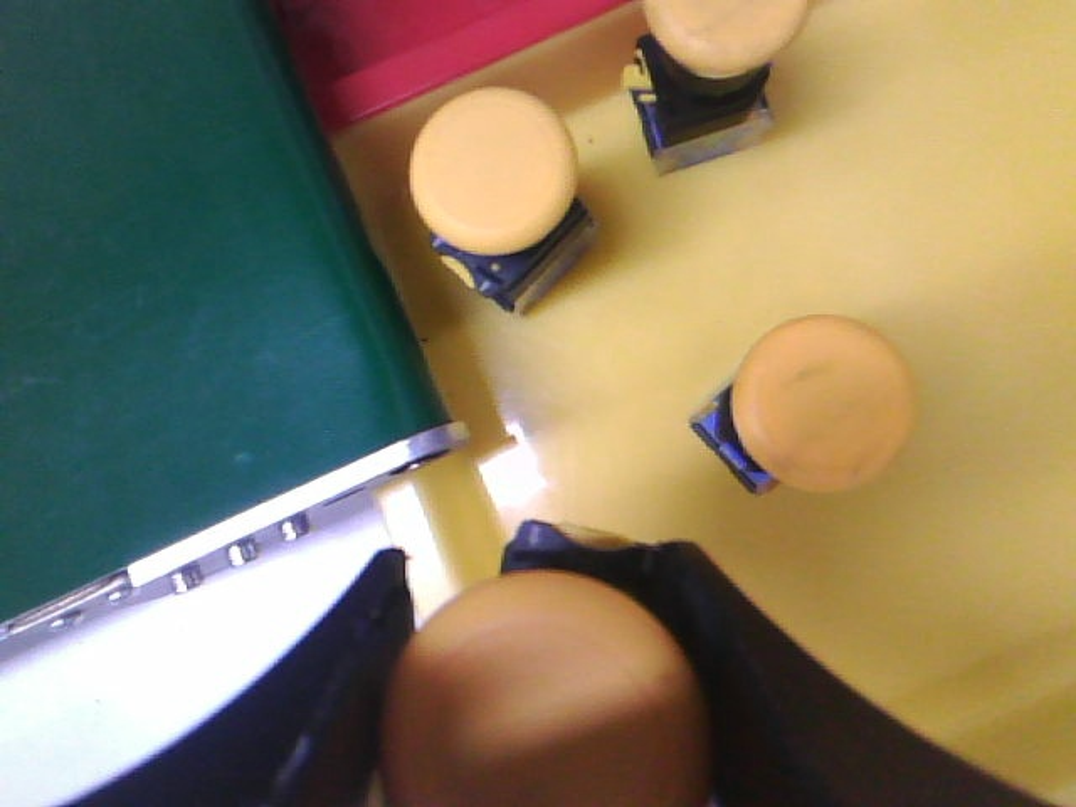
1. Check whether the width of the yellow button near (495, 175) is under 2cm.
nope
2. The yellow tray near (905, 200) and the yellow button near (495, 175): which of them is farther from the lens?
the yellow tray
